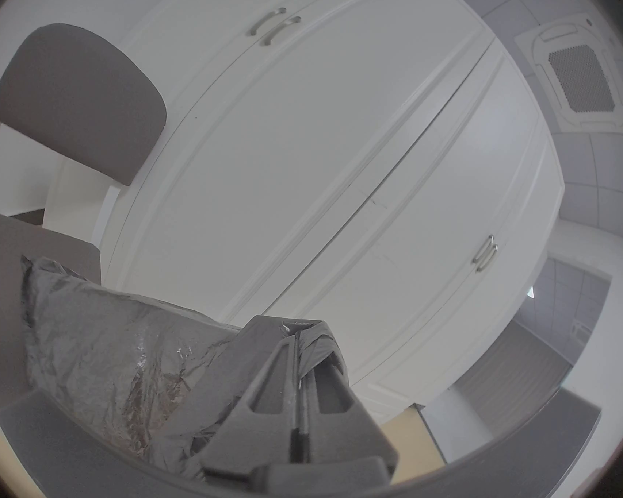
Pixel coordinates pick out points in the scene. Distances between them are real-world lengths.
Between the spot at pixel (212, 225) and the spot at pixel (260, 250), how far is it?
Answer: I'd say 111 millimetres.
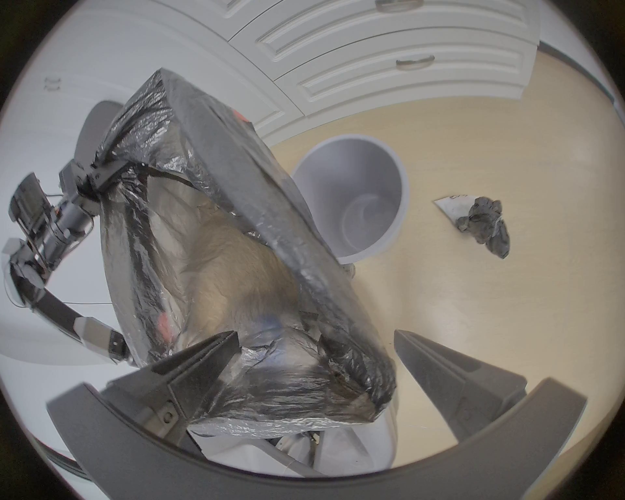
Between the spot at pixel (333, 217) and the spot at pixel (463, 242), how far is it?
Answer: I'd say 350 millimetres.
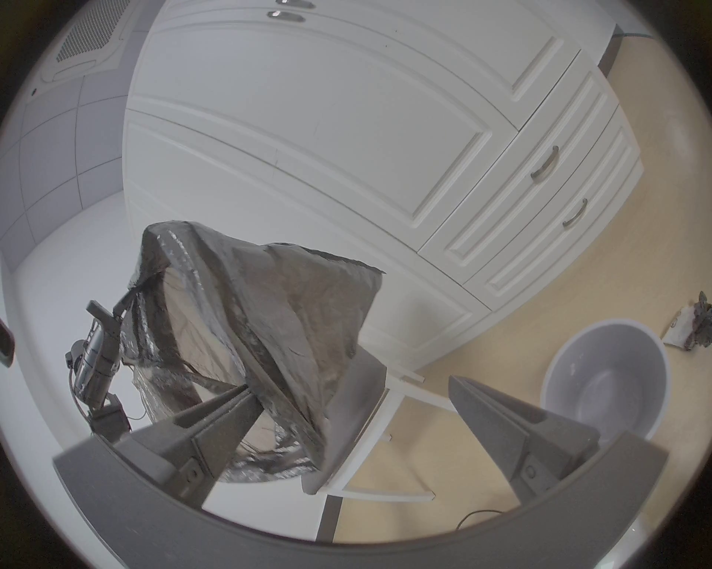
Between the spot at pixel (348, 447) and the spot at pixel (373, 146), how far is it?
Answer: I'd say 650 millimetres.
